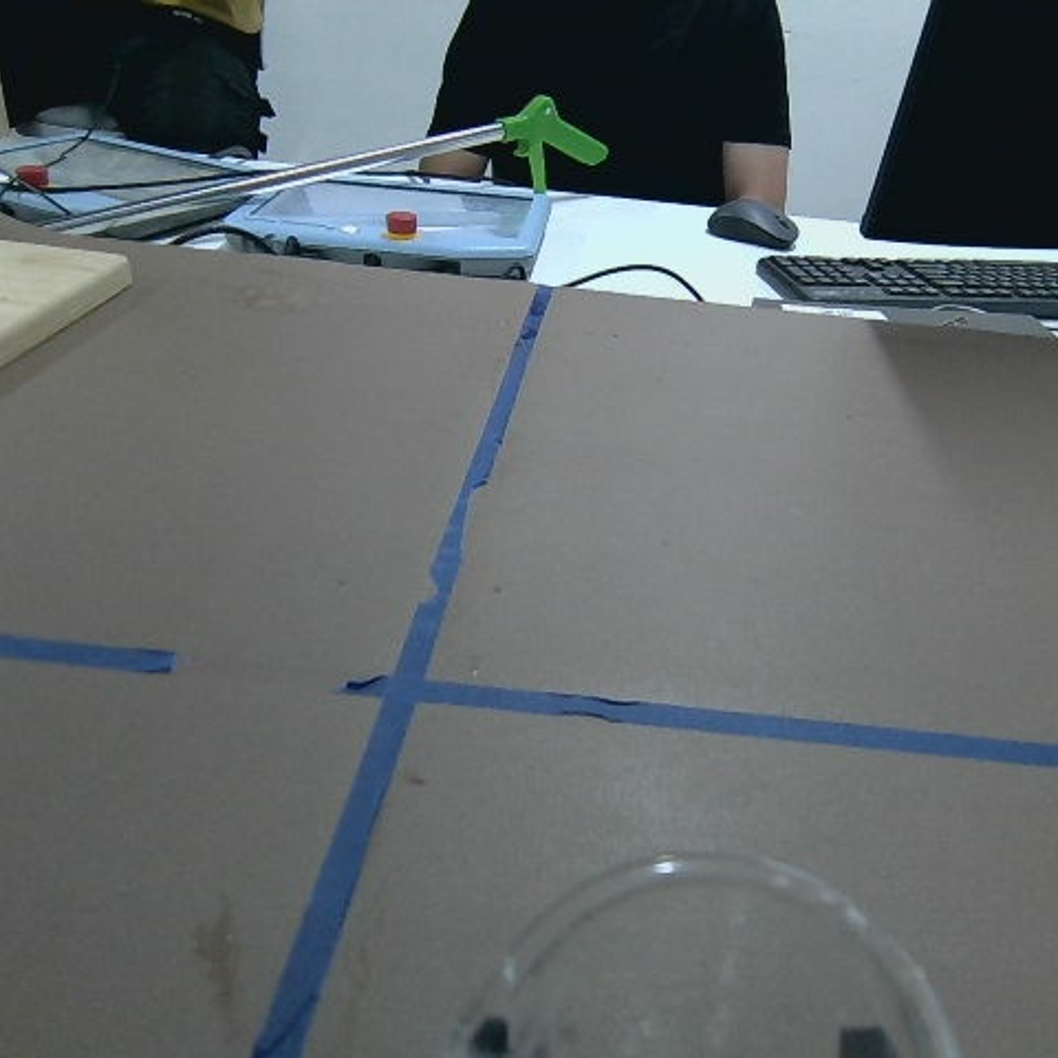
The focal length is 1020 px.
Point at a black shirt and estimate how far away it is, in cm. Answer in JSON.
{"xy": [679, 78], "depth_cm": 137.2}
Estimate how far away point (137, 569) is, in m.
0.355
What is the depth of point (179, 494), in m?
0.400
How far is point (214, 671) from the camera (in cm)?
31.4
